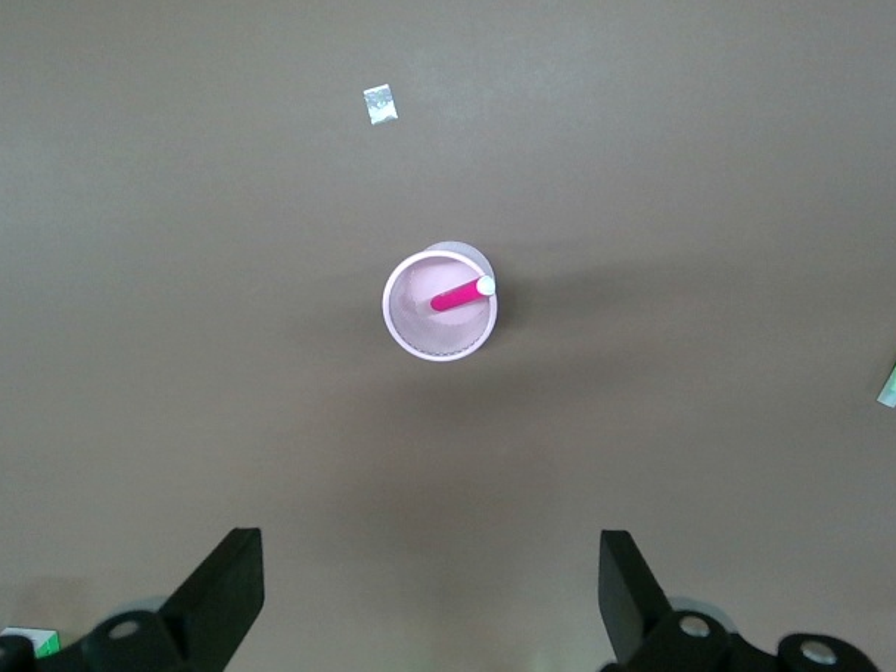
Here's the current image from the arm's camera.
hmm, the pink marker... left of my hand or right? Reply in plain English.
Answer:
To reach the pink marker, the hand has to go right.
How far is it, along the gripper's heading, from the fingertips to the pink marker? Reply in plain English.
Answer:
The approach-axis offset between the TCP and the pink marker is 10.6 inches.
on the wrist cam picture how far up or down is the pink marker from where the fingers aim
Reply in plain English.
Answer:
Seen from the wrist camera, the pink marker sits off the gripper axis vertically, at 2.6 inches up.
